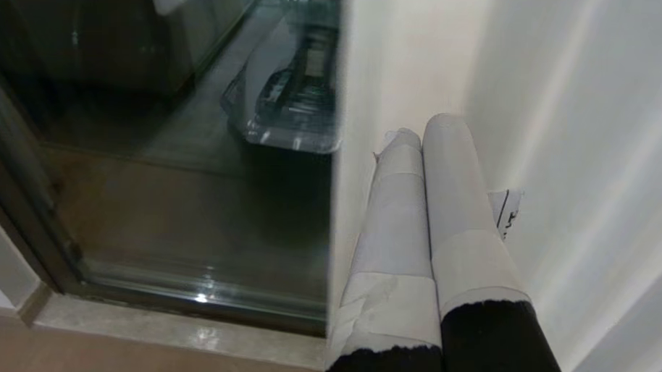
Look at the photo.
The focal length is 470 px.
distance camera to the pale sill seen at (172, 333) (metres):
1.28
the spot at pixel (31, 293) z distance from camera (metres):
1.32
the spot at pixel (22, 327) distance to camera (metres):
1.32
the spot at pixel (114, 103) camera depth (metres):
0.84
depth at the spot at pixel (15, 265) (metres):
1.25
the spot at pixel (9, 63) z-depth (metres):
0.82
